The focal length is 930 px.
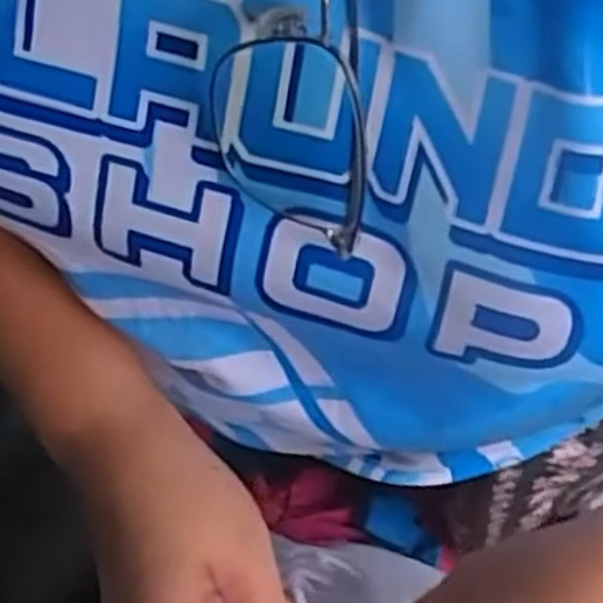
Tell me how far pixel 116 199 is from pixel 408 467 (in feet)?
0.823

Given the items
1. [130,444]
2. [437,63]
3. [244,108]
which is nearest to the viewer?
[437,63]

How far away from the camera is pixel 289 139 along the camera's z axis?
0.246 metres

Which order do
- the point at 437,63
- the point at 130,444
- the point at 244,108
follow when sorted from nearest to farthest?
the point at 437,63 → the point at 244,108 → the point at 130,444

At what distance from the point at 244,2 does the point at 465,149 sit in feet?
0.216

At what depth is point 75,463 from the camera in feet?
1.182

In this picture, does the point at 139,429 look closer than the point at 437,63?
No

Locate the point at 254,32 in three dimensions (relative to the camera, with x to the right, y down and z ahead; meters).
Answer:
(-0.012, -0.068, 0.231)

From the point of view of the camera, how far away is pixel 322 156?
0.246m

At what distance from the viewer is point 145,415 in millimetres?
360

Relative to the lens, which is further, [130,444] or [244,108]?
[130,444]

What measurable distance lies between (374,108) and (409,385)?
0.115m

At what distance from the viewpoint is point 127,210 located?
0.268m

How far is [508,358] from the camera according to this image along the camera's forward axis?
25.9 cm

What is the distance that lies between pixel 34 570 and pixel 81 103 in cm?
66.6

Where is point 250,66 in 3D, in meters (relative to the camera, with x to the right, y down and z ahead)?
(-0.013, -0.061, 0.238)

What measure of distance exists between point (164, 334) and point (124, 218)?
8.8cm

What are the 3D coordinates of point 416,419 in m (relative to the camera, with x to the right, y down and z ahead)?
(0.045, 0.045, 0.360)

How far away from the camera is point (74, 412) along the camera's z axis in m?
0.359

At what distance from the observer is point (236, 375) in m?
0.355

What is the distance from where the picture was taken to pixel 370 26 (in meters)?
0.224

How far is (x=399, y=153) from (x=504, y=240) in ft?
0.115

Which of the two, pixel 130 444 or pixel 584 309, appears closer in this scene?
pixel 584 309
